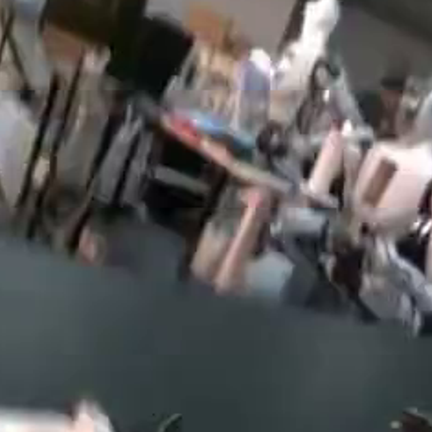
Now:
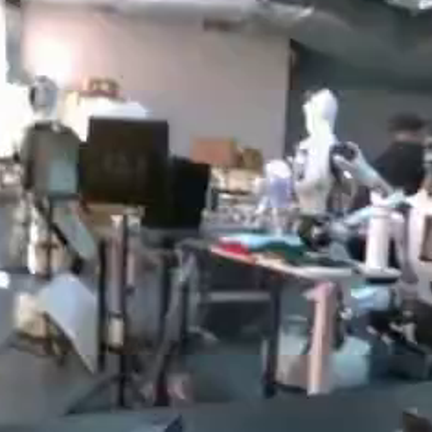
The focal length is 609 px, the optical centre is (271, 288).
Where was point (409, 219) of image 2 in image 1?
[365, 156]
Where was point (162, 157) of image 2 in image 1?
[139, 5]
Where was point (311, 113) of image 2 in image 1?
[310, 16]
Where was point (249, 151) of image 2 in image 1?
[242, 39]
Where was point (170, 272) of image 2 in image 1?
[113, 128]
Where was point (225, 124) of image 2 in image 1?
[229, 2]
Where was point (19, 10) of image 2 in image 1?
out of view
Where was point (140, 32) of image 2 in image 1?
out of view
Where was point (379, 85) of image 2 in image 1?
[393, 18]
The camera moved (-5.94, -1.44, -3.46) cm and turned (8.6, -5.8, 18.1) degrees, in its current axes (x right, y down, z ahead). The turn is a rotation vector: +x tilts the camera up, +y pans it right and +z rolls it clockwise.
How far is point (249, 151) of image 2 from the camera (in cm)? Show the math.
In image 1: (242, 39)
Lens distortion: small
Without the rotation = (242, 39) rotated by (-8.6, 5.8, -18.1) degrees = (245, 150)
Parallax in x = 245 − 249 = -4 px, too small to triangulate
Depth by eye ≈ 824.3 cm
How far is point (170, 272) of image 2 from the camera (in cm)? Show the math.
In image 1: (113, 128)
Lens distortion: small
Without the rotation = (113, 128) rotated by (-8.6, 5.8, -18.1) degrees = (153, 268)
Parallax in x = 153 − 170 = -17 px
Pixels from centre = 153 − 271 = -118 px
Depth = (focal length × move right − pixels from centre × move ahead) ÷ parallax = (609 × (-5.94) − (-118) × (-3.46)) ÷ (-17) = (-3617.46 − 408.28) ÷ (-17) = -4025.74 ÷ (-17) = 236.8 cm
